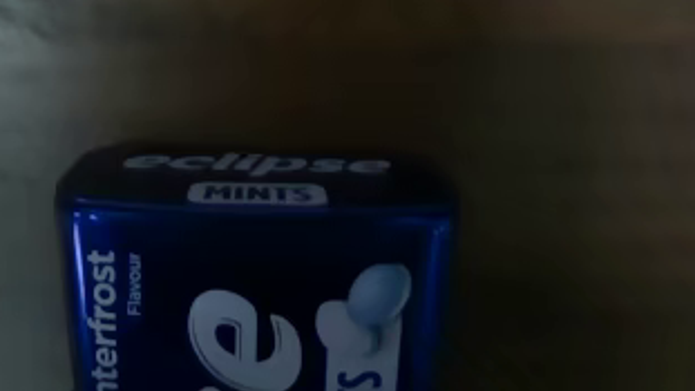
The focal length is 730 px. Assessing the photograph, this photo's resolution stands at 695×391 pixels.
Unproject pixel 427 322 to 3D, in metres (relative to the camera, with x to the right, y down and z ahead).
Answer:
(0.007, 0.012, 0.071)

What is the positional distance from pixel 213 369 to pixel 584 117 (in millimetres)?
54

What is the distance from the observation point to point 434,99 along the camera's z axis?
0.290 ft

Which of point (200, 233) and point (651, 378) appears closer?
point (200, 233)

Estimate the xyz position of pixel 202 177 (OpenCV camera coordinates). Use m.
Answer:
(-0.014, -0.002, 0.071)

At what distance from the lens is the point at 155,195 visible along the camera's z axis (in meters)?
0.066

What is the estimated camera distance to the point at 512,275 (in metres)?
0.096

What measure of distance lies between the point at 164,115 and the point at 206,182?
20 millimetres

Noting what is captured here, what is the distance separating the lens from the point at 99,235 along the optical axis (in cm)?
6.4

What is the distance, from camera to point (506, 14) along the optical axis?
8.7cm

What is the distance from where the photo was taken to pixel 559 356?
0.100m

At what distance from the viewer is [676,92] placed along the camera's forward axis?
0.092 m

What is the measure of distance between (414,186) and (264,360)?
0.022 metres

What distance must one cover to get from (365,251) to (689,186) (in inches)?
1.98

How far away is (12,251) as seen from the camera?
3.49 inches

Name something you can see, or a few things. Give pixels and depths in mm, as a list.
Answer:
- blue mint tin [260, 347]: 68 mm
